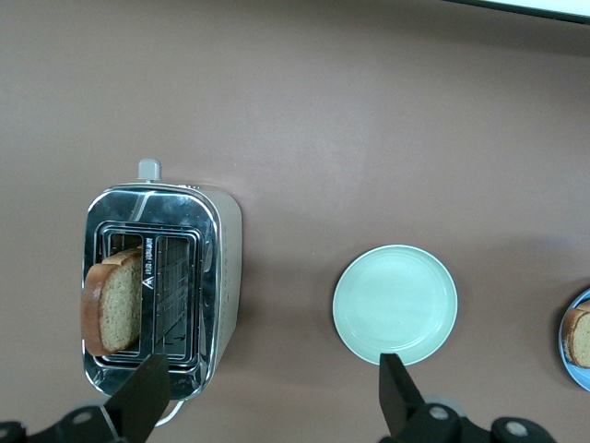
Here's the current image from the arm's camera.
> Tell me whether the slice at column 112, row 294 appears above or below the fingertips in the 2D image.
above
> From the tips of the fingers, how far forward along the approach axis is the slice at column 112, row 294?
0.202 metres
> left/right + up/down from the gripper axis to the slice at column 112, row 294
0.183 metres left, then 0.028 metres down
